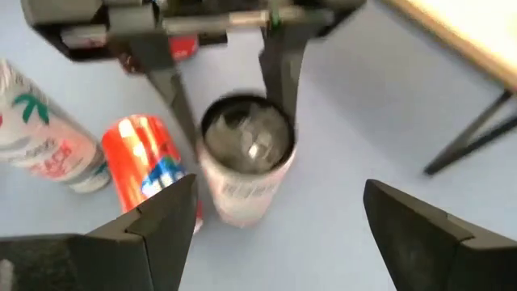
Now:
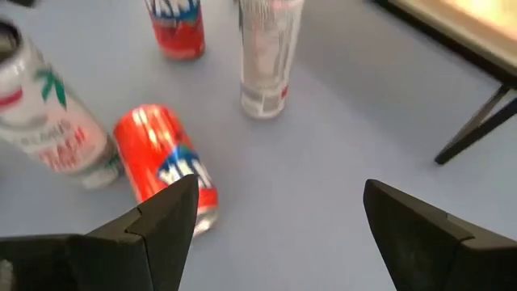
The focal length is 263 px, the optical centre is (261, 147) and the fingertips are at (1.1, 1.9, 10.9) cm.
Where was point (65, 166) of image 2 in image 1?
[54, 176]
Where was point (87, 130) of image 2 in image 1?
[74, 143]
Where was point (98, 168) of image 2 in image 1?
[88, 176]
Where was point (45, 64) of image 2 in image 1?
[25, 86]
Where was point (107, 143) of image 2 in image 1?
[96, 152]
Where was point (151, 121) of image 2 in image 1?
[138, 132]
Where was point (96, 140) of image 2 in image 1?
[84, 151]
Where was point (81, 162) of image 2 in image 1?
[69, 173]
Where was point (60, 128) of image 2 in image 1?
[45, 144]
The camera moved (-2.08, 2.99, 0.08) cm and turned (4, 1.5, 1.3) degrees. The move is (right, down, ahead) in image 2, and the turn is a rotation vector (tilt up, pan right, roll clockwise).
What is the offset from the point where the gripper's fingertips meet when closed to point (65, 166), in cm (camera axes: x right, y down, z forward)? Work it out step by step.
Same point in image 1: (54, 176)
Lens distortion: small
With the camera's turn undone = (54, 176) rotated by (-4, -1.5, -1.3) degrees = (41, 201)
Shift in y = 201 - 166 = 35 px
Pixels from centre = 201 - 147 = 54 px
Depth = (focal length * move down - pixels from centre * move ahead) / shift = (263 * 2.99 - 54 * 0.08) / 35 = (786.37 - 4.32) / 35 = 782.05 / 35 = 22.3 cm
Right of the camera ~ -16.9 cm
Down from the camera ~ 1.6 cm
From the fingertips = (right, down, depth) - fingertips = (-16.9, 1.6, 22.3) - (1.1, 1.9, 10.9) = (-18.0, -0.3, 11.4) cm
Is that point where the fingertips would close? no
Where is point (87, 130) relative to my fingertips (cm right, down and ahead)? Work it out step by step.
Same point in image 1: (74, 143)
Lens distortion: small
With the camera's turn undone = (74, 143) rotated by (-4, -1.5, -1.3) degrees = (63, 166)
Shift in y = 166 - 130 = 36 px
Pixels from centre = 166 - 147 = 19 px
Depth = (focal length * move down - pixels from centre * move ahead) / shift = (263 * 2.99 - 19 * 0.08) / 36 = (786.37 - 1.52) / 36 = 784.85 / 36 = 21.8 cm
Right of the camera ~ -14.6 cm
Down from the camera ~ -1.4 cm
From the fingertips = (right, down, depth) - fingertips = (-14.6, -1.4, 21.8) - (1.1, 1.9, 10.9) = (-15.7, -3.3, 10.9) cm
Is that point where the fingertips would close? no
